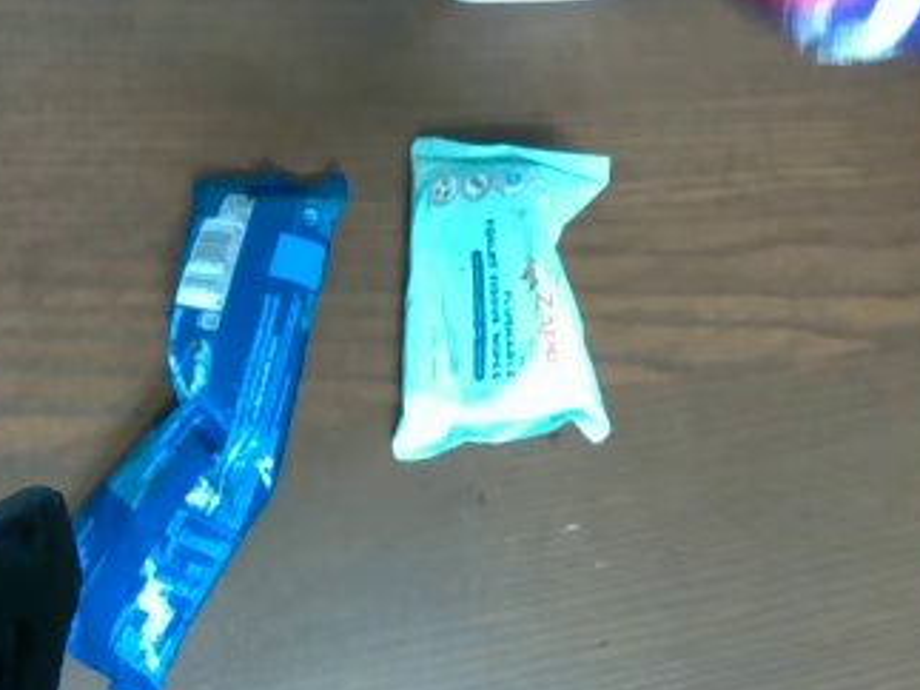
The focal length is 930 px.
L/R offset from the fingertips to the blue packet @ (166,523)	left: 11 cm
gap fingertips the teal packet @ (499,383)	25 cm
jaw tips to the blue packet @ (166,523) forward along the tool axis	16 cm
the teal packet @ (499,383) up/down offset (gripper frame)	down: 13 cm
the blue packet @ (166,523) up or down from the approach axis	down
